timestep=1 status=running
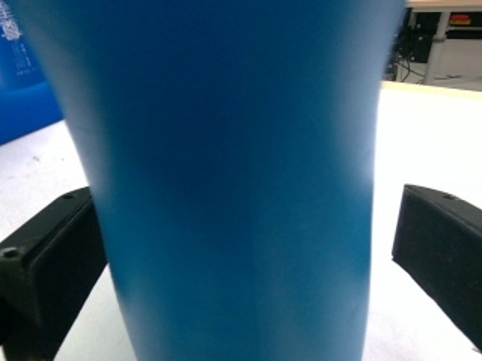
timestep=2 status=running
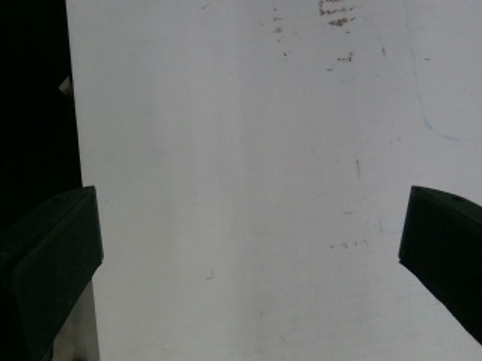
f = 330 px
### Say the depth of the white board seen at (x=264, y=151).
The camera sees the white board seen at (x=264, y=151) at a depth of 0.286 metres.

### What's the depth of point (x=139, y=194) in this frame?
By my estimate, point (x=139, y=194) is 0.277 metres from the camera.

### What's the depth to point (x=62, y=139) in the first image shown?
The camera's distance to point (x=62, y=139) in the first image shown comes out to 0.311 metres.

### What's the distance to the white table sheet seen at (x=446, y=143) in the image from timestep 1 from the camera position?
The z-distance from the camera to the white table sheet seen at (x=446, y=143) in the image from timestep 1 is 0.257 metres.

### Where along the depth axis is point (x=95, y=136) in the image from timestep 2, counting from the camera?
From the lens, point (x=95, y=136) in the image from timestep 2 is about 0.277 metres away.

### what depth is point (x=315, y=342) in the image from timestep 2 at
The scene depth at point (x=315, y=342) in the image from timestep 2 is 0.281 metres.

